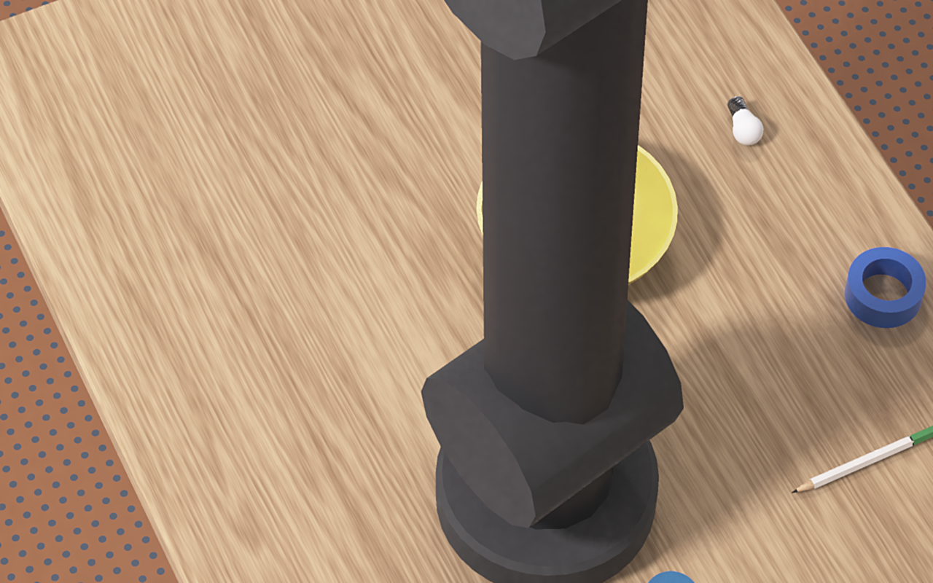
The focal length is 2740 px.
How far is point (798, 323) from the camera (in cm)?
175.7
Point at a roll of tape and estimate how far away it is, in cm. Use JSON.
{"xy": [892, 267], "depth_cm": 176.8}
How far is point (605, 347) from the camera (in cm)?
148.5
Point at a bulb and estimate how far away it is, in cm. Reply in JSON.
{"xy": [744, 122], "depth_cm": 181.7}
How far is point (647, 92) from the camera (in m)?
1.85
